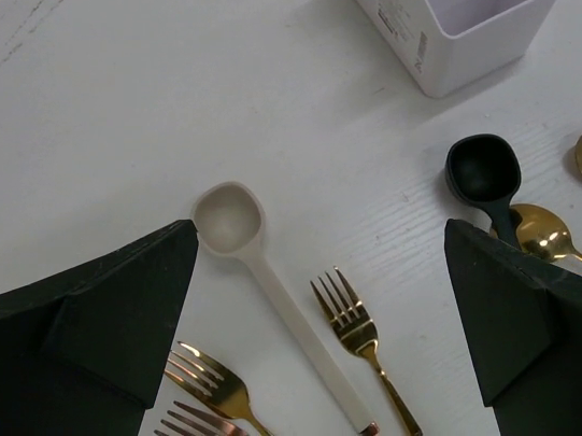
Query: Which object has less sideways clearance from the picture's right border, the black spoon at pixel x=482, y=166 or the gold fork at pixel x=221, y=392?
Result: the black spoon
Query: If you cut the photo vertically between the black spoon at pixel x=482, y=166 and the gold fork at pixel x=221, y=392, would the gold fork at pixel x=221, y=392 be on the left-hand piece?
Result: yes
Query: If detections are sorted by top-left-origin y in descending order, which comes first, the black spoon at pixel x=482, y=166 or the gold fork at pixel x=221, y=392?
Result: the gold fork
